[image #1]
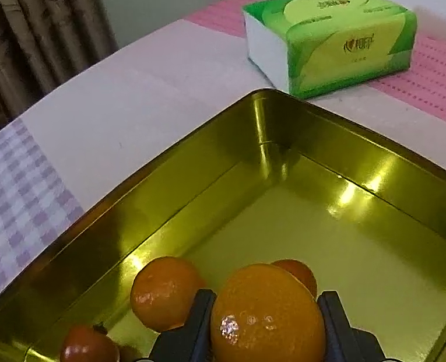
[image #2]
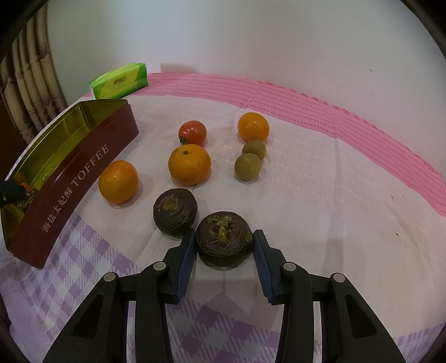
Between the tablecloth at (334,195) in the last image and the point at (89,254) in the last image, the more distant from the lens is the tablecloth at (334,195) in the last image.
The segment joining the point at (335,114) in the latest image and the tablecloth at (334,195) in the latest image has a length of 211 mm.
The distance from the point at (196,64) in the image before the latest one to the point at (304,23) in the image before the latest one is 138 mm.
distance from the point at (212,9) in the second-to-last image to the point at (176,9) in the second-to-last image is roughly 294 mm
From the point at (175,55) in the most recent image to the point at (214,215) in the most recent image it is 446 mm.
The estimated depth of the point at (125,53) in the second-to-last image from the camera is 423 mm.
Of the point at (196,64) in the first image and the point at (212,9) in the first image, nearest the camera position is the point at (196,64) in the first image.
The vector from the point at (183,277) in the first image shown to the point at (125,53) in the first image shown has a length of 347 mm.
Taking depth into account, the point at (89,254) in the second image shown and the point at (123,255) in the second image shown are 39 mm apart.
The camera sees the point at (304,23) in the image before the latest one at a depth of 258 mm.
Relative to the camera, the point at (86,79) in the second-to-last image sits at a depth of 397 mm.
